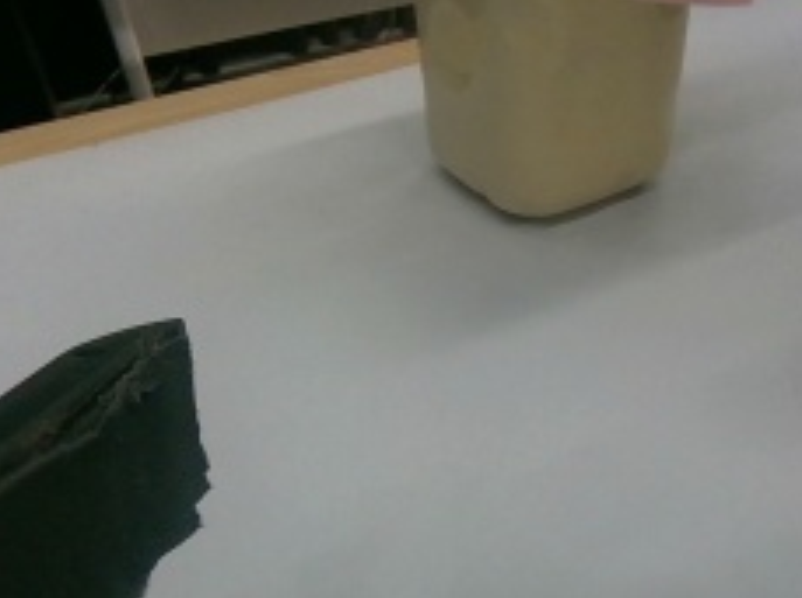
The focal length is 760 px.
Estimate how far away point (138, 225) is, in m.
0.305
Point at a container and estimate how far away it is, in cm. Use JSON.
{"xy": [551, 47], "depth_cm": 25.0}
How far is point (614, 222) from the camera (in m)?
0.300
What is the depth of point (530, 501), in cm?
19.5
